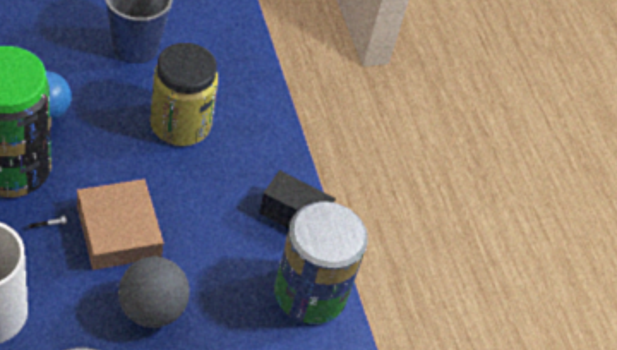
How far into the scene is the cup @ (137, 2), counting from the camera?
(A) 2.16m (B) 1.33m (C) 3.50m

(B) 1.33m

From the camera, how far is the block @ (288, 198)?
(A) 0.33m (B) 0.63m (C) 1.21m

(C) 1.21m

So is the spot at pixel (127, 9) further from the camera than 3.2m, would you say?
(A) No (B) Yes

(A) No

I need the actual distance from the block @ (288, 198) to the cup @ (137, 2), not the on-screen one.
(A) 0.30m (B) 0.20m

(A) 0.30m

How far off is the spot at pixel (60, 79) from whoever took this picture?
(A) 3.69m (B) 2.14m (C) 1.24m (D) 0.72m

(C) 1.24m

